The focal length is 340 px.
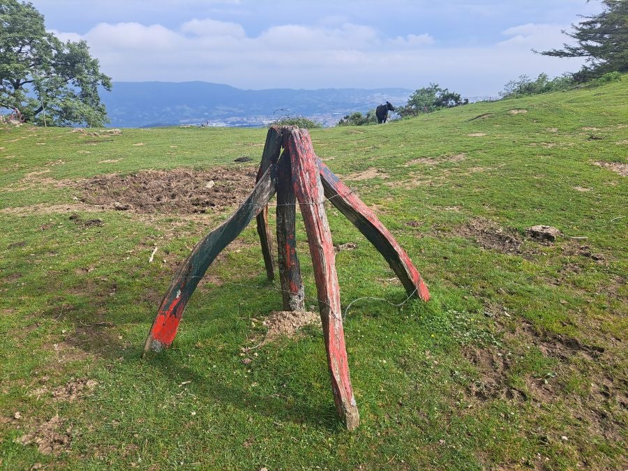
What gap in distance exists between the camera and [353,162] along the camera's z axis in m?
14.1

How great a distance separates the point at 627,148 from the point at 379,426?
1307 cm

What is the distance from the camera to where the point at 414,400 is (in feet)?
11.7

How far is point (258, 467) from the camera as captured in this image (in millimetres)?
2984

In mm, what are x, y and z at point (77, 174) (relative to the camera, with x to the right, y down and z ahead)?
(-9277, -2412, 13406)

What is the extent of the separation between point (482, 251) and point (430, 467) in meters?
4.53

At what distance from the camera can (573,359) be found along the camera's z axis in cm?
397

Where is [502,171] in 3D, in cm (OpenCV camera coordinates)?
(586, -200, 1064)

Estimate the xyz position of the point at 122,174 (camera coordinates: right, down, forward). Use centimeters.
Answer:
(-730, -234, 1301)

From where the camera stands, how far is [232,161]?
15.0 meters

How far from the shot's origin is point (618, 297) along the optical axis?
497 cm

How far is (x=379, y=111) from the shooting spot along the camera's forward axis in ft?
94.0

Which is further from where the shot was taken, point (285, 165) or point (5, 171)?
point (5, 171)

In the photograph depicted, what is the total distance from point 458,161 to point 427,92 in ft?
97.8

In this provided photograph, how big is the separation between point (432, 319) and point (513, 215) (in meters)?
4.63

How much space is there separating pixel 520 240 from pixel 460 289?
2.45m

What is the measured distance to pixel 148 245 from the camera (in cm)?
739

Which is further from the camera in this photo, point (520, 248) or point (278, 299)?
point (520, 248)

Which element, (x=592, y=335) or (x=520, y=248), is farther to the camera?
(x=520, y=248)

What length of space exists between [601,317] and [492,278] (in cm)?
145

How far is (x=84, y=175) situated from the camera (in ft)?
43.1

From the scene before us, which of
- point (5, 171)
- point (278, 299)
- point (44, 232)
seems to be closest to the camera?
point (278, 299)

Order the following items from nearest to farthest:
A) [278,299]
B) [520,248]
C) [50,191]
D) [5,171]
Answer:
1. [278,299]
2. [520,248]
3. [50,191]
4. [5,171]
